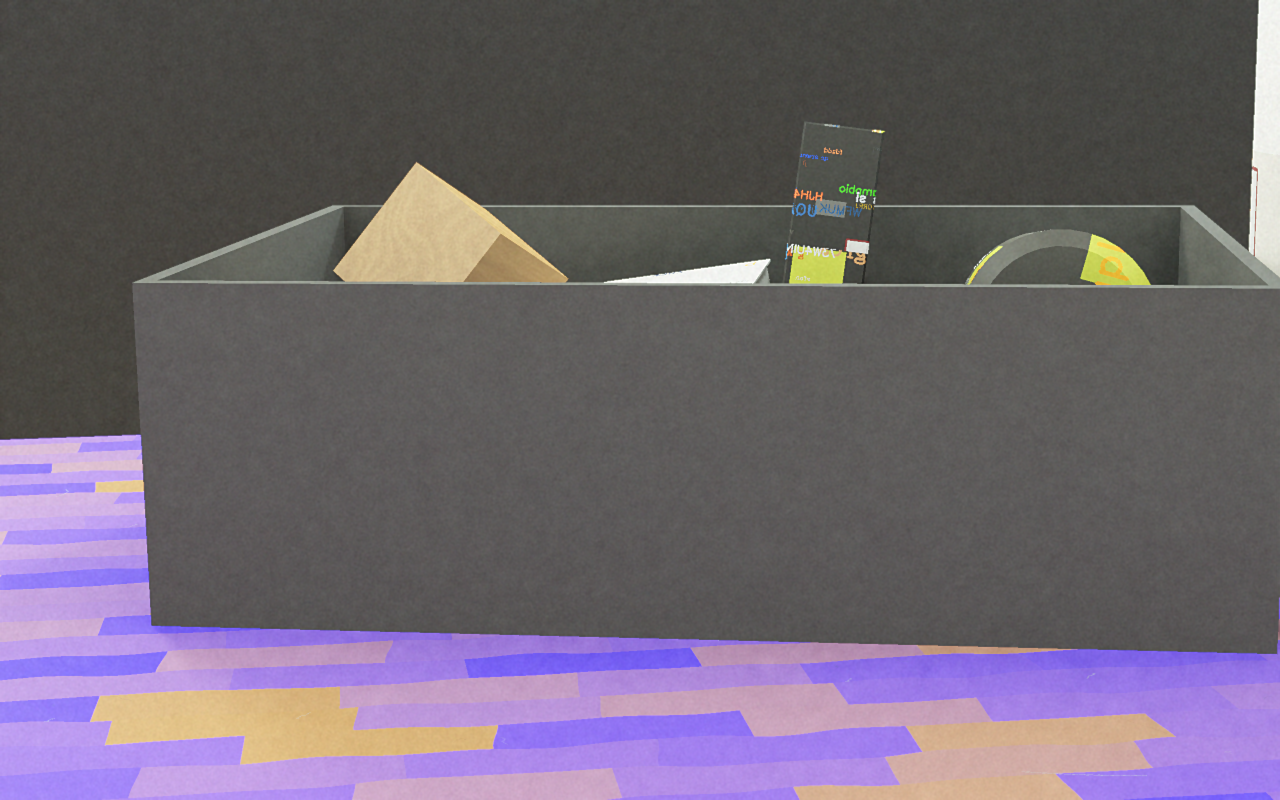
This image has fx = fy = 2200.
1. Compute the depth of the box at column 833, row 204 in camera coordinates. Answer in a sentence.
The box at column 833, row 204 appears at a camera distance of 85.1 cm.
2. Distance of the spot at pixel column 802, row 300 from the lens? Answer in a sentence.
In this image, the depth of the spot at pixel column 802, row 300 is roughly 71.5 cm.
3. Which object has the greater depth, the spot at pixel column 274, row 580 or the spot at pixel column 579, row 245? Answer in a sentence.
As for the spot at pixel column 274, row 580 and the spot at pixel column 579, row 245, the farther away is the spot at pixel column 579, row 245.
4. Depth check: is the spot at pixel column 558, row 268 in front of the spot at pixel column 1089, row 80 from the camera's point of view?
yes
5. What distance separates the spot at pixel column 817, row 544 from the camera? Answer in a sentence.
In this image, the depth of the spot at pixel column 817, row 544 is roughly 73.0 cm.
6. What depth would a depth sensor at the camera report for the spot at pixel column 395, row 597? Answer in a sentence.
The camera sees the spot at pixel column 395, row 597 at a depth of 75.2 cm.
